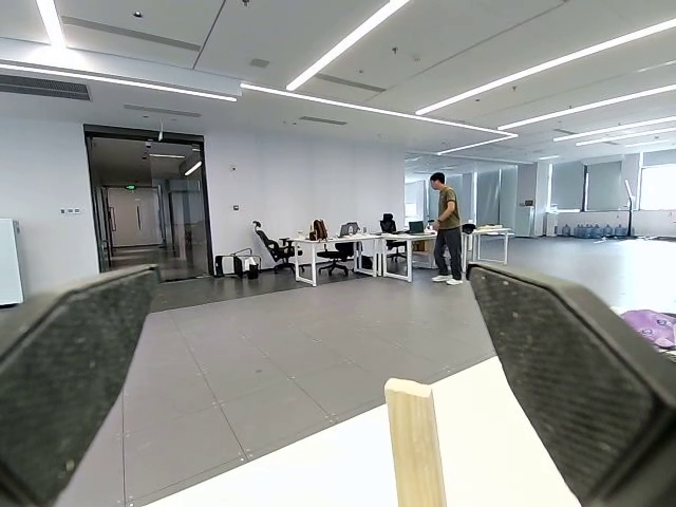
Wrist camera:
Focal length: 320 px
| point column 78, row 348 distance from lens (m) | 0.076 |
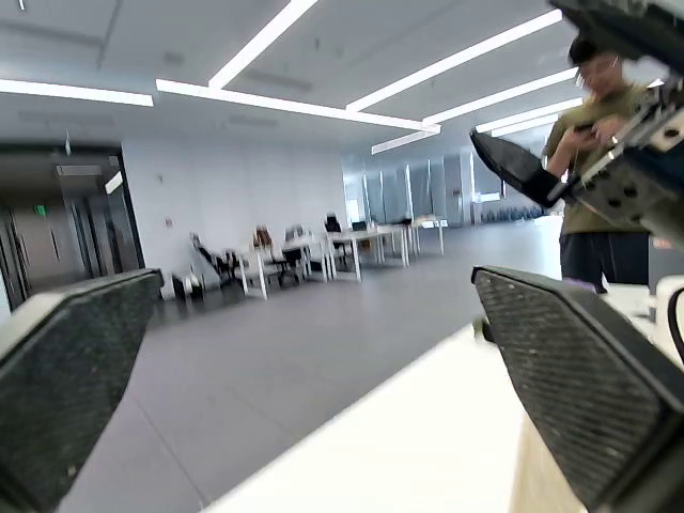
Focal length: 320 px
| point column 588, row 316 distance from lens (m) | 0.067 |
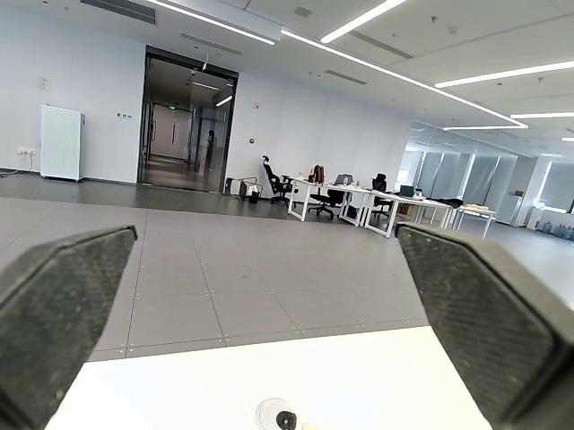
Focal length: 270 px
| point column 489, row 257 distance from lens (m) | 0.068 |
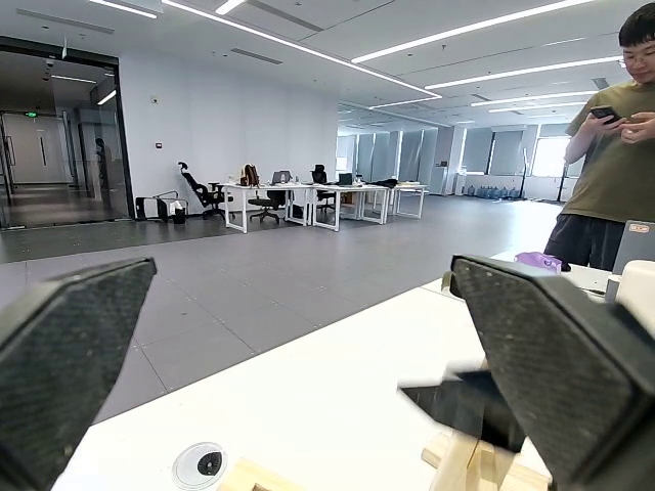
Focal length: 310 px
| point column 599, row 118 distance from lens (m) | 1.160 |
